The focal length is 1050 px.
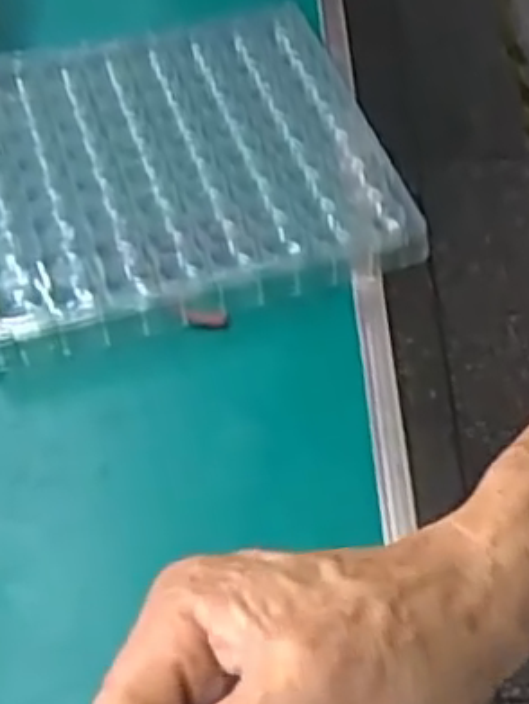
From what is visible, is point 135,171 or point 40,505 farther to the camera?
point 135,171

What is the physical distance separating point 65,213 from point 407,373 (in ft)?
2.95

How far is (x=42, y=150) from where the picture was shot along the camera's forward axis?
76.3cm

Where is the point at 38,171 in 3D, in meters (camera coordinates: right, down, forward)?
(-0.154, -0.122, 0.748)

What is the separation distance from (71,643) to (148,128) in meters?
0.38

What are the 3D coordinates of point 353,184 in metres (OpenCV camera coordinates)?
(0.062, -0.116, 0.741)

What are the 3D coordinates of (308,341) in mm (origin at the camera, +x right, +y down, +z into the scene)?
(29, -7, 694)

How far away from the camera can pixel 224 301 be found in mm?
670

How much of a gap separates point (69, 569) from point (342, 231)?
280mm

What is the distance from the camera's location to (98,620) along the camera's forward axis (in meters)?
0.56

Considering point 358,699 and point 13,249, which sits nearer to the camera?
point 358,699

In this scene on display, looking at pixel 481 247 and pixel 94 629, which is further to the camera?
pixel 481 247

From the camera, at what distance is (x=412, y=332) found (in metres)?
1.57

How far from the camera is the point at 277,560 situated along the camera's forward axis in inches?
10.65

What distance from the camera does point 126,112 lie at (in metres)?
0.79

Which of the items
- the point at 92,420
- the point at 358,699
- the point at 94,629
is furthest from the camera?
the point at 92,420

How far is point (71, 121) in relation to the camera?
780 mm

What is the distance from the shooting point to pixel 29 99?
0.80 m

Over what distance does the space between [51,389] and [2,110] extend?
9.84 inches

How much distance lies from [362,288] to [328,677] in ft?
1.57

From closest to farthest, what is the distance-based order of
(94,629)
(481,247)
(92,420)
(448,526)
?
(448,526) < (94,629) < (92,420) < (481,247)

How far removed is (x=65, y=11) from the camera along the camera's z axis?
1.10 metres

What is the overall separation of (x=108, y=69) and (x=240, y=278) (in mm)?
248
